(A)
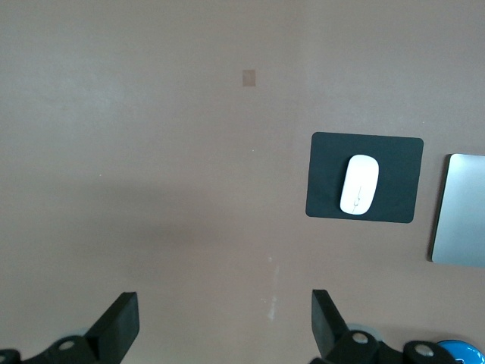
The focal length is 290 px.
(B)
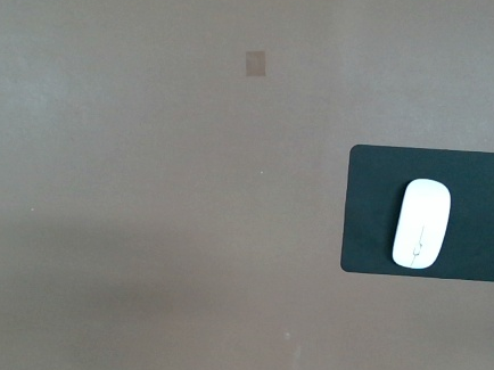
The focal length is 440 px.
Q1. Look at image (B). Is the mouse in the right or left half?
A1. right

